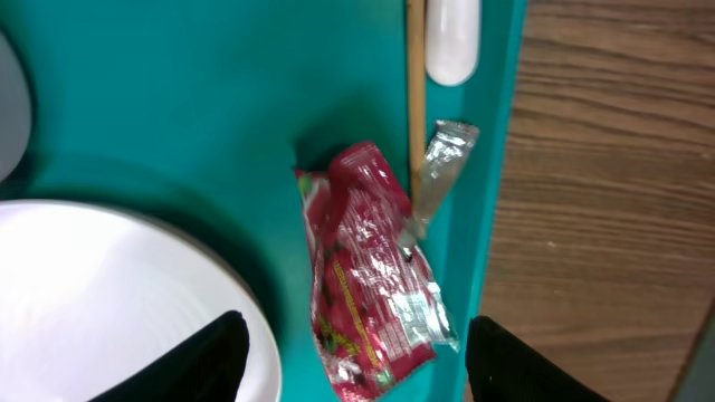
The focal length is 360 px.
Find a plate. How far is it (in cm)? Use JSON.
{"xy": [115, 286], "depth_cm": 18.4}
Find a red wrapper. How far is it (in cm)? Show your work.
Position in the image: (361, 342)
Endpoints: (313, 288), (421, 253)
Size in the image = sqrt((421 - 313)**2 + (288 - 253)**2) = 114 px
Actual size ~ 5.2 cm
Distance from the camera = focal length * actual size / size in the image = 360 * 5.2 / 114 = 16.4 cm
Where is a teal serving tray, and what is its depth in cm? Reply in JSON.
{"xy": [199, 94], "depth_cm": 15.5}
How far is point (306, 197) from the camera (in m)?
0.16
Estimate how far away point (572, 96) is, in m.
0.17
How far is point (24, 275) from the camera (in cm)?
17.8
